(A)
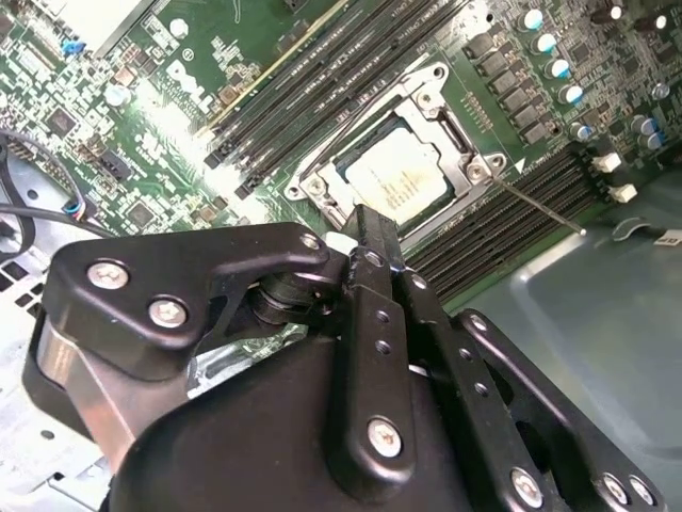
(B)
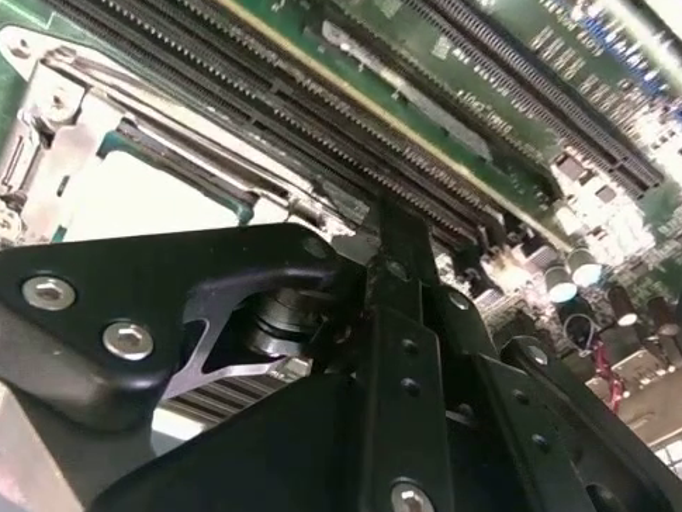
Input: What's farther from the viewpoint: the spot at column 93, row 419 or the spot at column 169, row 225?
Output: the spot at column 169, row 225
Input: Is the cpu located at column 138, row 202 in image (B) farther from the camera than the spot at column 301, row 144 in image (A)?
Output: no
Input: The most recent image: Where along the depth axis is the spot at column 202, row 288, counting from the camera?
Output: 9.0 cm
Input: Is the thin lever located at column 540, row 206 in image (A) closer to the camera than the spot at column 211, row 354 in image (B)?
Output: no
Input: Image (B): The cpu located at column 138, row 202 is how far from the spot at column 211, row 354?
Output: 6.5 cm
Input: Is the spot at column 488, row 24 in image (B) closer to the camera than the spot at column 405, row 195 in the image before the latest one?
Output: yes
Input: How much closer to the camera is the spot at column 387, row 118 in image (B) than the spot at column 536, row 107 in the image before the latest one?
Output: 7.5 cm
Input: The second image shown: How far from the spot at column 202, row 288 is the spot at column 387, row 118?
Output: 6.9 cm
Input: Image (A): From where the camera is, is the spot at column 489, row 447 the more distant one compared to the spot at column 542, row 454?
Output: no
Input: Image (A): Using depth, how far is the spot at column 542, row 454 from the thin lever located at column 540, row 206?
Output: 16.4 cm
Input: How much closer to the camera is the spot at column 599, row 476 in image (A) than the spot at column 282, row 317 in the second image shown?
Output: 2.8 cm
